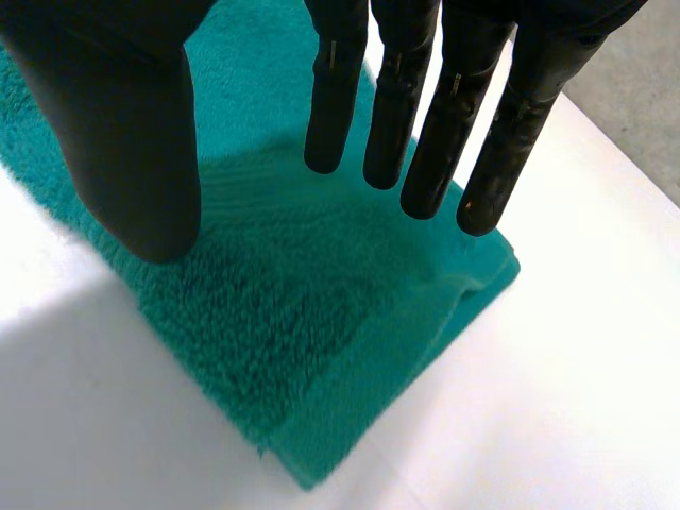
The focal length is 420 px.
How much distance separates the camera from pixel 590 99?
0.522 m

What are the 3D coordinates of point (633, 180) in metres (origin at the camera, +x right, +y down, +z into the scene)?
(0.340, -0.082, 0.474)

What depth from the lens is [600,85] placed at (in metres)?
0.511

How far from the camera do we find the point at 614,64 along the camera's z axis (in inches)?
19.45

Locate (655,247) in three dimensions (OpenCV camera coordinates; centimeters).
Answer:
(31.4, -0.4, 40.9)

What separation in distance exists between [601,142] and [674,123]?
8.7 cm

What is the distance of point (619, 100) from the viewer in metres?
0.506

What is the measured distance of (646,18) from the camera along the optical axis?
46.1 centimetres

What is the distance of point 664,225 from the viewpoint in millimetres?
447

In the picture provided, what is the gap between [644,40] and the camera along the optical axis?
470 millimetres

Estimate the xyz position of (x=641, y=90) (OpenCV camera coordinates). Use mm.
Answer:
(361, -190, 490)

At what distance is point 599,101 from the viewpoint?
1.701ft

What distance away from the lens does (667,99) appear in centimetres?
47.9
